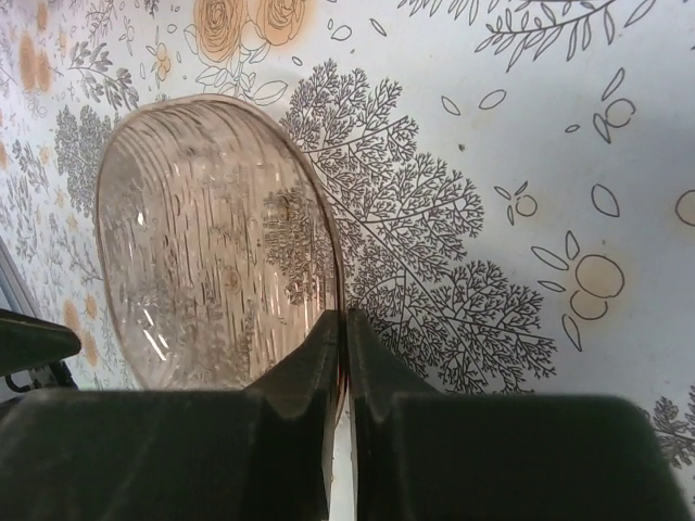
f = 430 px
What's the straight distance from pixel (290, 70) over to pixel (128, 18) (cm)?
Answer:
13.9cm
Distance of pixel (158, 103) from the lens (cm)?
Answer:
22.2cm
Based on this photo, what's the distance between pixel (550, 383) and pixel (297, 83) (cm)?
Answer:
13.0cm
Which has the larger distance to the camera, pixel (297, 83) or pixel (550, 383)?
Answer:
Pixel (297, 83)
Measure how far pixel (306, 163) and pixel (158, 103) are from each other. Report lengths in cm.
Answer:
11.6cm
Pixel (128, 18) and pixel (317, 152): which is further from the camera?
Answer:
Pixel (128, 18)
